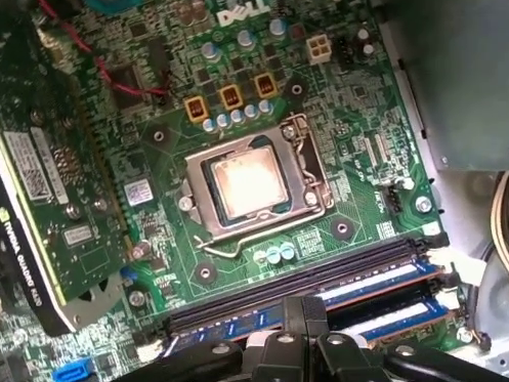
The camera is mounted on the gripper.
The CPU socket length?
0.073 m
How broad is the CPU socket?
0.051 m
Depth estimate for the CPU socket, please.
0.205 m
